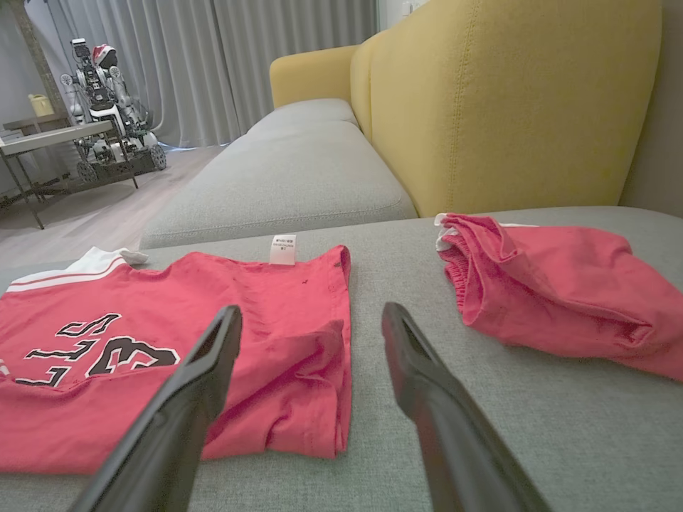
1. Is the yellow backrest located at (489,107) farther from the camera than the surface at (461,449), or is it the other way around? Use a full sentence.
Of the yellow backrest located at (489,107) and the surface at (461,449), the one with the larger depth is the yellow backrest located at (489,107).
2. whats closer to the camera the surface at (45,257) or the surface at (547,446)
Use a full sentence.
Out of the surface at (45,257) and the surface at (547,446), closest to the camera is the surface at (547,446).
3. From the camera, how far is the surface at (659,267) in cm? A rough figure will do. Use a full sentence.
In this image, the depth of the surface at (659,267) is roughly 34 cm.
